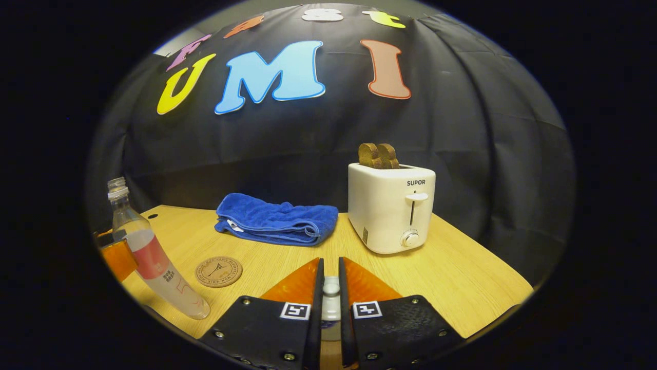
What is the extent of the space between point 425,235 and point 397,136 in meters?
0.33

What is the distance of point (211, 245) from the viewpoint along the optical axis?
26.9 cm

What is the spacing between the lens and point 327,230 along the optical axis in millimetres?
322

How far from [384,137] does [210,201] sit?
61.5 centimetres

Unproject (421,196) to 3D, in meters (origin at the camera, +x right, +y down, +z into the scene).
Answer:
(0.140, 0.012, 0.223)

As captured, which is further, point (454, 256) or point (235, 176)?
point (235, 176)

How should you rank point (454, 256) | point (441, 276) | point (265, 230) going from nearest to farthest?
point (441, 276), point (454, 256), point (265, 230)

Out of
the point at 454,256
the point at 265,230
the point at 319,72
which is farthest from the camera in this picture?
the point at 319,72

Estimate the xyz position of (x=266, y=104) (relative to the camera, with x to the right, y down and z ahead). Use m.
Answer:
(-0.182, -0.274, 0.385)

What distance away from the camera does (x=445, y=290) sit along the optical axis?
0.461 ft

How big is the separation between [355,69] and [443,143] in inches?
15.34

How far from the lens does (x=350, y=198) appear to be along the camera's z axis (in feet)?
1.29

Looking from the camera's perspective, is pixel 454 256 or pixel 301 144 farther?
pixel 301 144

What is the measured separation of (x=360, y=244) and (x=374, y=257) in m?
0.06

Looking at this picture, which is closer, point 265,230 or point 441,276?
point 441,276

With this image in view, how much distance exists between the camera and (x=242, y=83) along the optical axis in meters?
0.35

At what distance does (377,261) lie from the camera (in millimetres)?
244

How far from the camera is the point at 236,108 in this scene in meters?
0.38

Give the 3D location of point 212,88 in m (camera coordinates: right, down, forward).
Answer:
(-0.402, -0.392, 0.345)

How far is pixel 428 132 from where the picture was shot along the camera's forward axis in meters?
0.44

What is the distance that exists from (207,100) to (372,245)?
67.2 centimetres

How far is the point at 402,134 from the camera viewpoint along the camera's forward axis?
44.0 centimetres

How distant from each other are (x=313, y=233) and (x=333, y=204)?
197 millimetres
